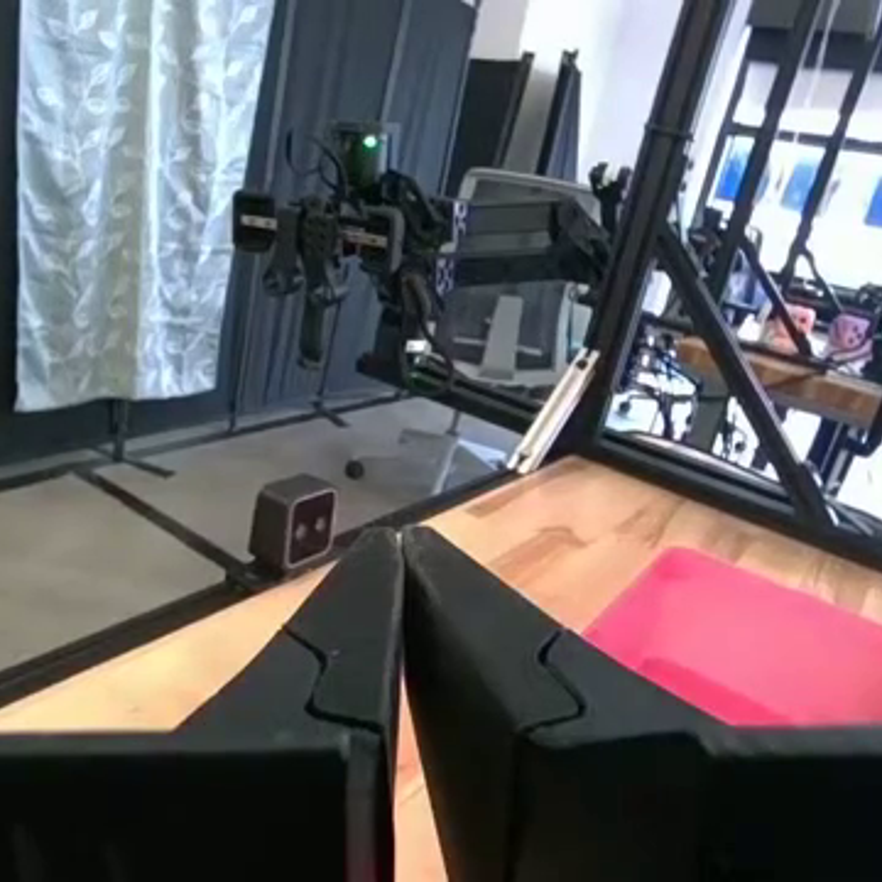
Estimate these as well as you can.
Input: Say whether the arm needs to shift left or right to align with the pink bin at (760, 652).
Output: right
Input: How far must the end effector move forward until its tips are level with the pink bin, in metres? No need to be exact.
Output: 0.27
